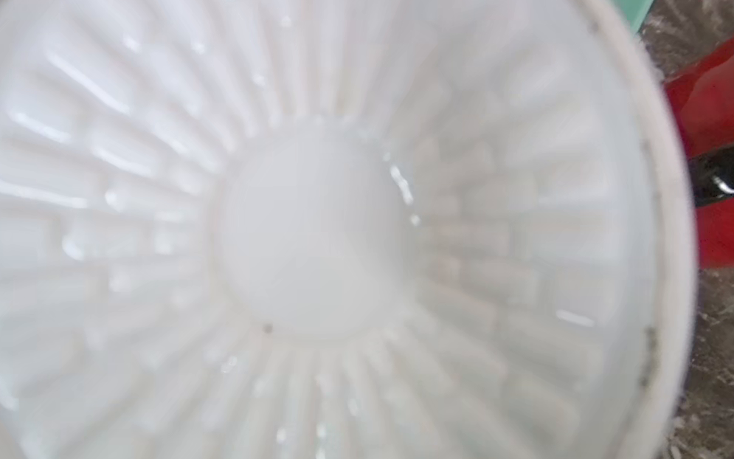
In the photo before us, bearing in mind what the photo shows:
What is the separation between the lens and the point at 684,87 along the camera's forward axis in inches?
8.18

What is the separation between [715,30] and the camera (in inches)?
10.34

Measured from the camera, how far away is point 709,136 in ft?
0.607

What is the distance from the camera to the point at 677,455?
0.224 m

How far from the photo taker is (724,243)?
0.649 feet

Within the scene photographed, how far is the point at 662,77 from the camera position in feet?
0.821

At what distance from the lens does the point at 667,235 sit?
53 millimetres

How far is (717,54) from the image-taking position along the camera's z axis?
203mm
